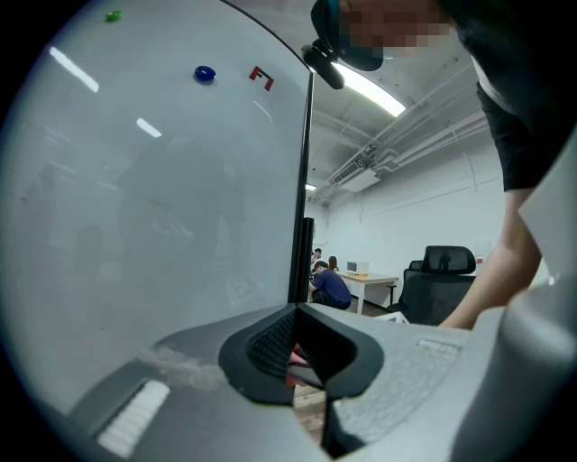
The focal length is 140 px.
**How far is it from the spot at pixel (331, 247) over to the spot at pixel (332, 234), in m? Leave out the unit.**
0.47

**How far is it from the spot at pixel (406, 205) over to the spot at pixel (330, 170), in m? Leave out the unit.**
2.10

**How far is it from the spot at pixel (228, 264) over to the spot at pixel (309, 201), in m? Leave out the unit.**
4.64

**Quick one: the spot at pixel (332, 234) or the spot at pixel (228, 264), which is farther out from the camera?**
spot at pixel (332, 234)

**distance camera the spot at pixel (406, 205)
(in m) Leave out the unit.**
2.17

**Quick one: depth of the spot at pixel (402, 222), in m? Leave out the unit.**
2.24

